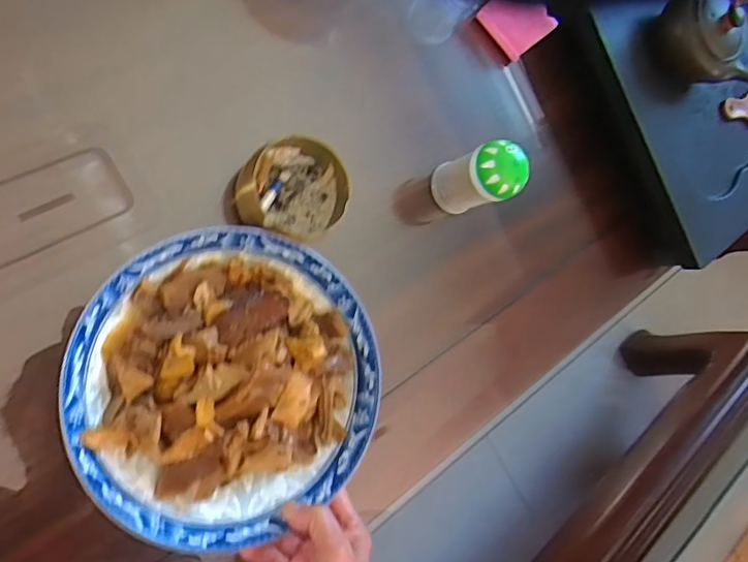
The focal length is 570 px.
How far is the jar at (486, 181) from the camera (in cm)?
49.3
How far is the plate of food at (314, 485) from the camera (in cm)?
39.5
